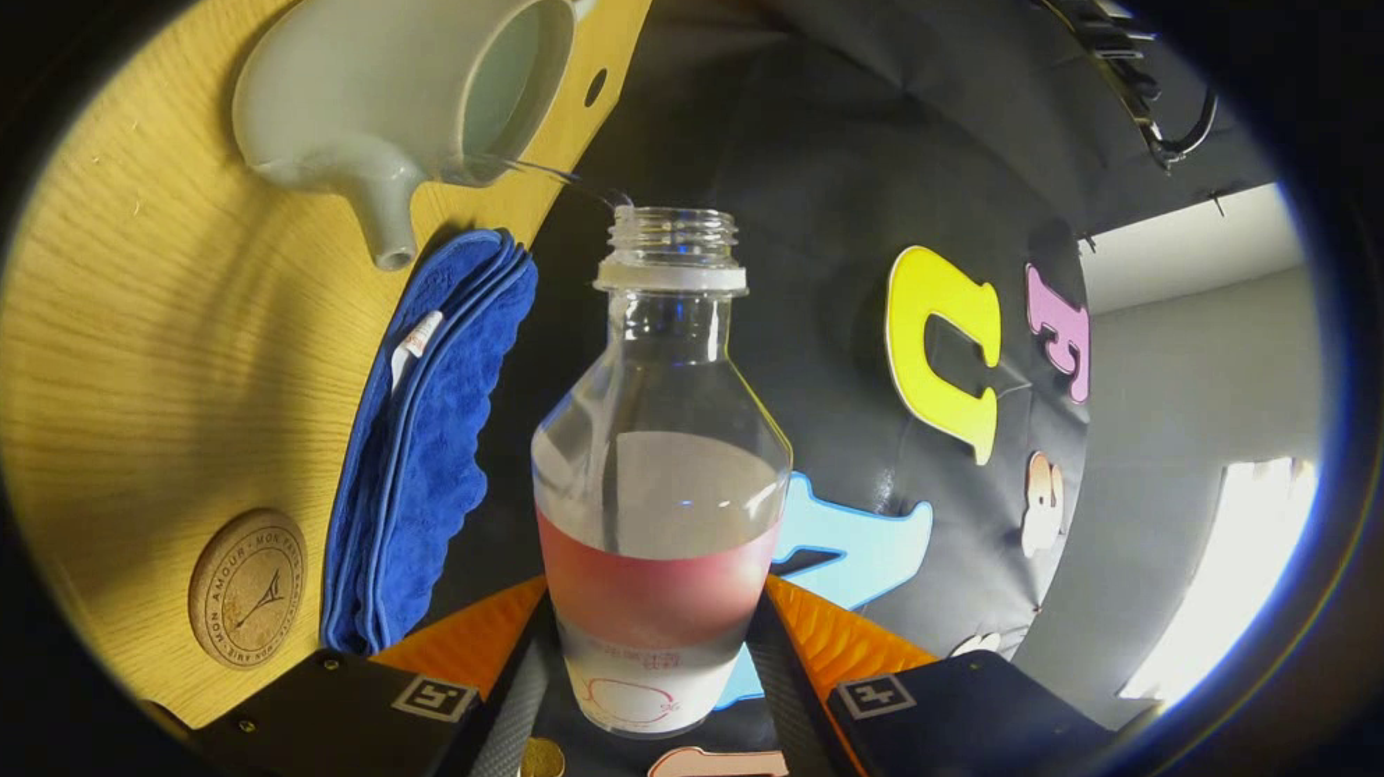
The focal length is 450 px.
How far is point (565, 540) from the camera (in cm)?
8.8
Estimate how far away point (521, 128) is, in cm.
10.2
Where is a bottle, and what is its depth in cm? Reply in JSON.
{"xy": [658, 442], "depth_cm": 8.2}
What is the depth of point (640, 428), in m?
0.083
